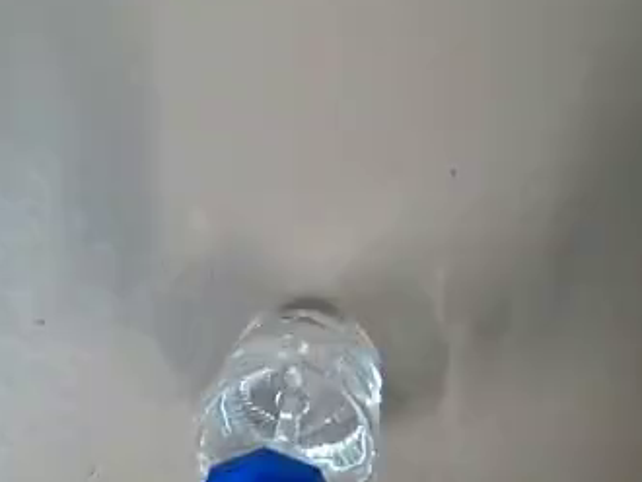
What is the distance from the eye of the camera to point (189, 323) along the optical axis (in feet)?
0.897

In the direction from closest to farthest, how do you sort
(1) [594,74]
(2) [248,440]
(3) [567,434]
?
(2) [248,440] < (1) [594,74] < (3) [567,434]

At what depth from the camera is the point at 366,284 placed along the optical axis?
26.5 cm

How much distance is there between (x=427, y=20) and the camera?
249mm

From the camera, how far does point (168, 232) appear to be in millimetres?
268

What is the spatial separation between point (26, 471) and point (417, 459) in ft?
0.504

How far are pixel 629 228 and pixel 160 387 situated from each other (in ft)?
0.578

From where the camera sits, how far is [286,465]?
0.567 ft

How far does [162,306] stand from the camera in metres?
0.273

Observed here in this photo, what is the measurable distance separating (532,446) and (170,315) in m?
0.141

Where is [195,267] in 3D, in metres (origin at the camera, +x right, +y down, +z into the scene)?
(-0.045, 0.010, 0.269)

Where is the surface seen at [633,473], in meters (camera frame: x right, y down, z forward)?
(0.116, 0.086, 0.270)

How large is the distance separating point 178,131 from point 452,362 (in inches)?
4.93

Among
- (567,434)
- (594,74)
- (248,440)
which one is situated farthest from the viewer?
(567,434)

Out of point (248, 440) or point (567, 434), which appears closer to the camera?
point (248, 440)

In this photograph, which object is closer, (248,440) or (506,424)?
(248,440)

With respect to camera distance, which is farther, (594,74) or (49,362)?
(49,362)

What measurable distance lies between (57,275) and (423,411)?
14.2 cm

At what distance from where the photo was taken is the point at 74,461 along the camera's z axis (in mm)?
287

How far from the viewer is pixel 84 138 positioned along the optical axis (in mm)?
265

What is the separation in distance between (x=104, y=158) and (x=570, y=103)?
0.518 ft

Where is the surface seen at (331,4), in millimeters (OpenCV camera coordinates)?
(3, -75, 250)

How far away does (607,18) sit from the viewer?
244 mm
